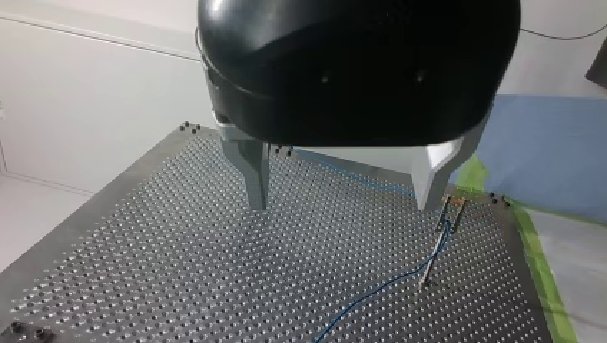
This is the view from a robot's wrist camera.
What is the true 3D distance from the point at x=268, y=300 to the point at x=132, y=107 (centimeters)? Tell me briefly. Close to 125.6 cm.
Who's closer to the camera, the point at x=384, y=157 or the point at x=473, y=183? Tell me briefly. The point at x=473, y=183 is nearer.
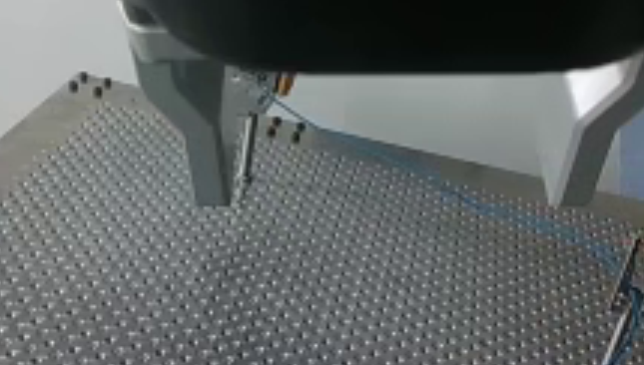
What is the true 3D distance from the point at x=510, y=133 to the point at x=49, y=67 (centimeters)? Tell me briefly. Close to 82.5 cm.
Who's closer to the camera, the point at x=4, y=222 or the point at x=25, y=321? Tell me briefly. The point at x=25, y=321 is nearer.
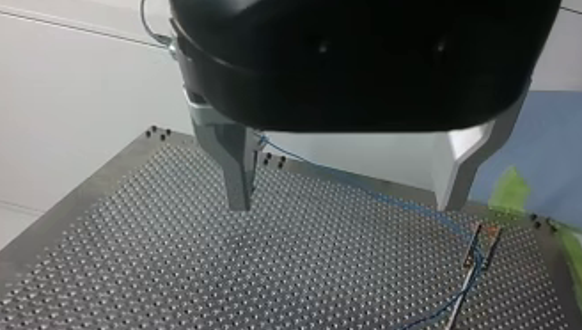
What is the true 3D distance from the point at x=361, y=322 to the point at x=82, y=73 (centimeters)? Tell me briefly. Close to 125.3 cm.
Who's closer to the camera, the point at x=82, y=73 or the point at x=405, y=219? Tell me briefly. The point at x=405, y=219 is nearer.
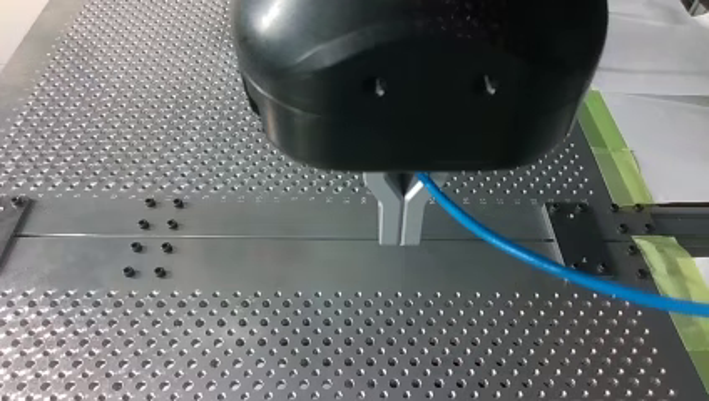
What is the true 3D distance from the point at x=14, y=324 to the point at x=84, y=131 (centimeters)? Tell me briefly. Close to 26.3 cm.
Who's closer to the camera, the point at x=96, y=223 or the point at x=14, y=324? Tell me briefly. The point at x=14, y=324 is nearer.
